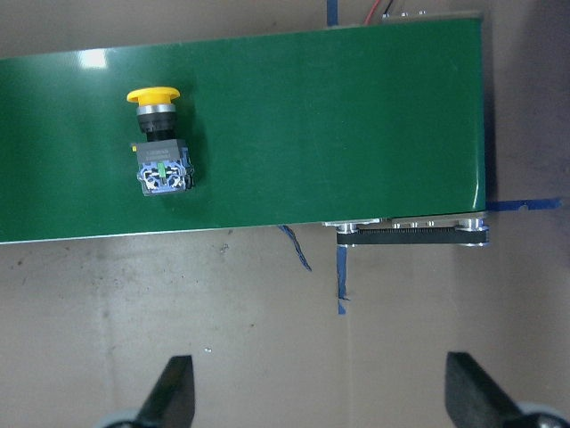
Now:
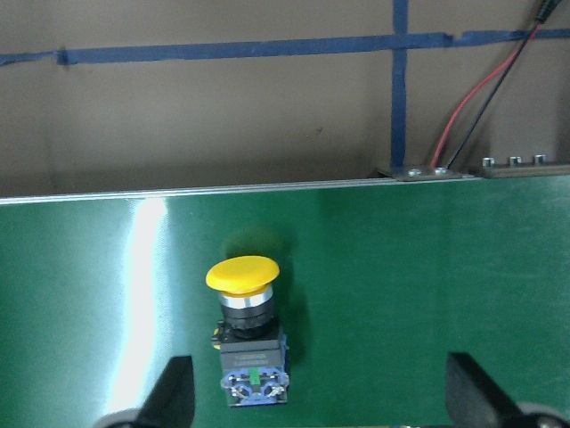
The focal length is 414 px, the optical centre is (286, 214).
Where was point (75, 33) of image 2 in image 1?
out of view
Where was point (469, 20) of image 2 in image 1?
out of view
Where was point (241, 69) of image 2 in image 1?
out of view
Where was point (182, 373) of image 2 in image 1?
on the gripper
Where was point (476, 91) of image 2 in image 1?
out of view
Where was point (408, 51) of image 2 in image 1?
out of view
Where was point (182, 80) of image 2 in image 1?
out of view
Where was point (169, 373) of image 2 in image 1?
on the gripper
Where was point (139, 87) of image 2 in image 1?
out of view
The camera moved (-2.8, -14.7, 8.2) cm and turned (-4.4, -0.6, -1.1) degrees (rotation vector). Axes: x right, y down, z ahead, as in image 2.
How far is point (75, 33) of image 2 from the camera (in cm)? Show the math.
Same point in image 1: out of view, so can't triangulate
Estimated depth ≈ 28.7 cm
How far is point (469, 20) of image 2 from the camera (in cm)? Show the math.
Same point in image 1: out of view, so can't triangulate
Estimated depth ≈ 27.5 cm
